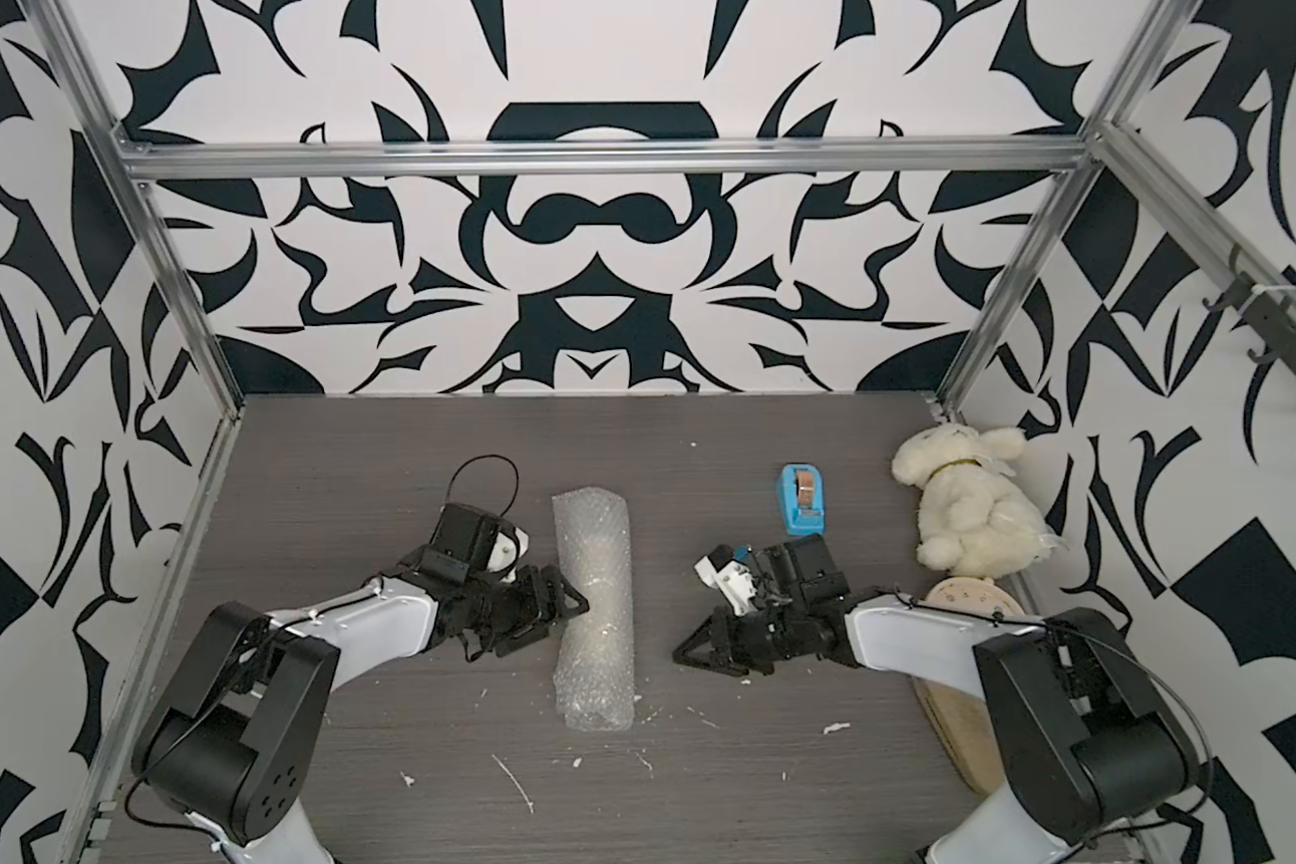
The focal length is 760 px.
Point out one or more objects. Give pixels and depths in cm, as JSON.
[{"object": "white plush teddy bear", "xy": [978, 516], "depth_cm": 95.6}, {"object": "blue tape dispenser", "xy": [804, 508], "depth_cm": 105.8}]
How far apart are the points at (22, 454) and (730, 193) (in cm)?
89.3
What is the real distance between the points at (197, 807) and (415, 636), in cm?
22.4
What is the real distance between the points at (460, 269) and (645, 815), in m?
0.752
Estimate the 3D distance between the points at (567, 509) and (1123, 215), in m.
0.742
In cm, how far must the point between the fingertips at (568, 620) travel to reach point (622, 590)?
7.8
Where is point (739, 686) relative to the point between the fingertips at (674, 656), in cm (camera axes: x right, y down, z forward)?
8.3, 4.2, 2.1
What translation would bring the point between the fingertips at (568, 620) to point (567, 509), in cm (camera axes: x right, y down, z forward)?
0.0, -13.0, 9.2
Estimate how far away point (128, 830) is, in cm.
82.6
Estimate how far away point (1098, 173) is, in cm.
94.6
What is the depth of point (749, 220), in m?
1.041
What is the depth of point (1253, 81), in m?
0.735
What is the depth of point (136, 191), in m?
0.959
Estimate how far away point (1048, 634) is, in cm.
53.1
